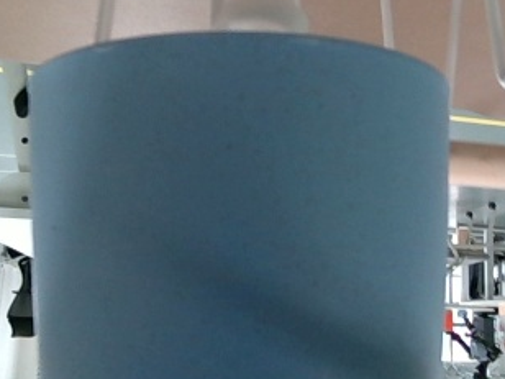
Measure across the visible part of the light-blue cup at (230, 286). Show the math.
Actual size ~ 6.6 cm
Edges: (35, 286), (443, 286)
Apparent size = 443 - 35 = 408 px
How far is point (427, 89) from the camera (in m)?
0.099
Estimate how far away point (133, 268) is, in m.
0.087
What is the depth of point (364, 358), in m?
0.092
